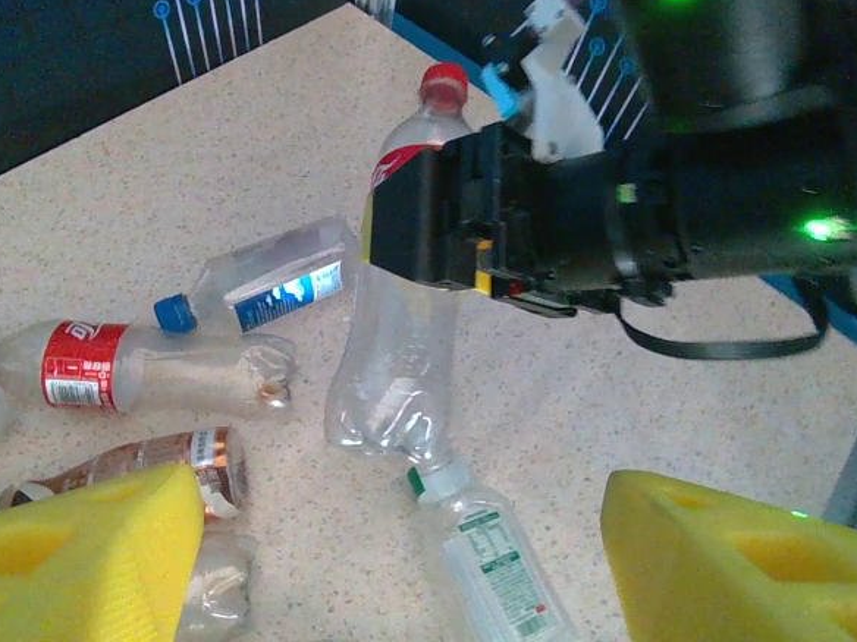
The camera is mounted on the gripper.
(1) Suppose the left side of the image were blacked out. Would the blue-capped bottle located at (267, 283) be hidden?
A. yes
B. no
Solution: A. yes
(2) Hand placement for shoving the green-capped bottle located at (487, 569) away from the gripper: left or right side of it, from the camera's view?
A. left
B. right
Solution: A. left
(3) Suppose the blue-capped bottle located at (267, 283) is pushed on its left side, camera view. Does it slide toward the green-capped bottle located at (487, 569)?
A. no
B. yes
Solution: B. yes
